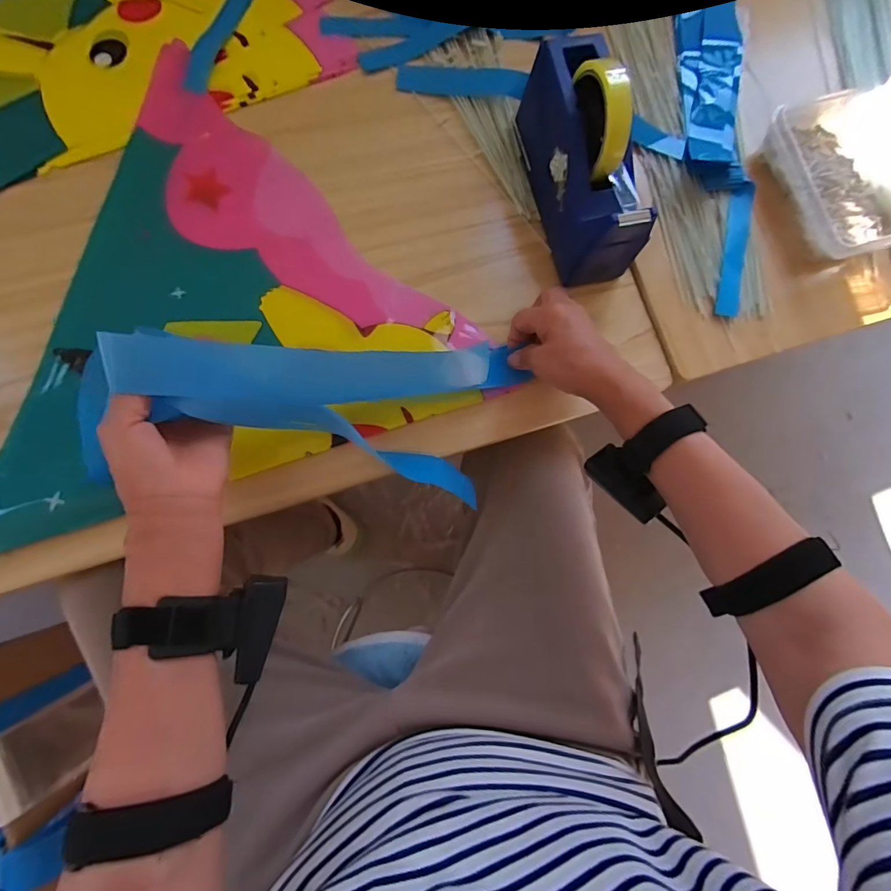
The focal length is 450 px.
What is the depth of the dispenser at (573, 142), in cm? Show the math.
Edge pixels: (559, 36), (608, 281)
Actual size ~ 24.3 cm
Size in pixels = sqrt((608 - 559)**2 + (281 - 36)**2) = 250 px
Distance from the camera = focal length * actual size / size in pixels = 450 * 24.3 / 250 = 43.7 cm
